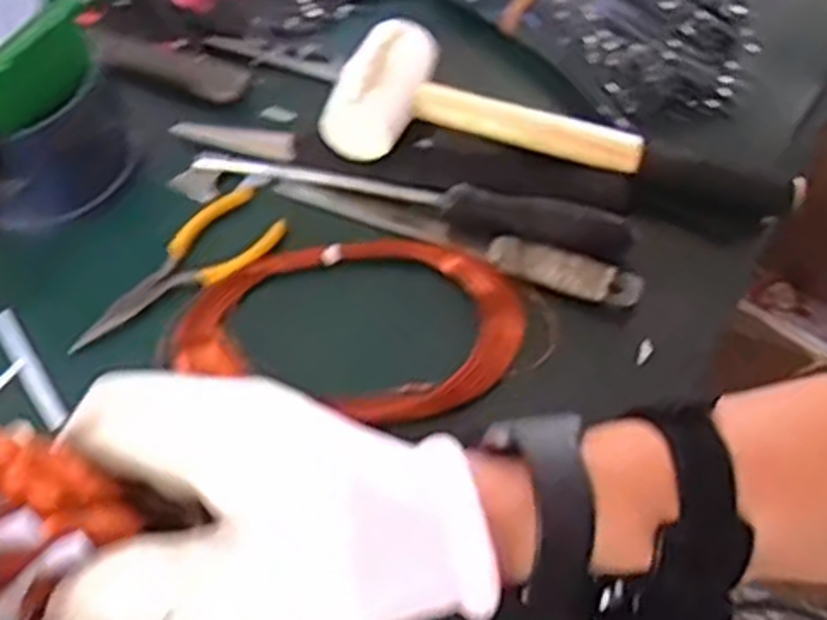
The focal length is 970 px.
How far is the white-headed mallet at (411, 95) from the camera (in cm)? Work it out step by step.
Opposite edges: (322, 107), (803, 180)
Actual span ≈ 26.9 cm
Apparent span = sqrt((803 - 322)^2 + (180 - 107)^2) = 487 px
Depth = focal length * actual span / apparent span = 970 * 26.9 / 487 = 53.6 cm
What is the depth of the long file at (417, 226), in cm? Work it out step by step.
Opposite edges: (276, 190), (644, 293)
Actual span ≈ 20.5 cm
Apparent span = sqrt((644 - 276)^2 + (293 - 190)^2) = 382 px
Depth = focal length * actual span / apparent span = 970 * 20.5 / 382 = 52.1 cm
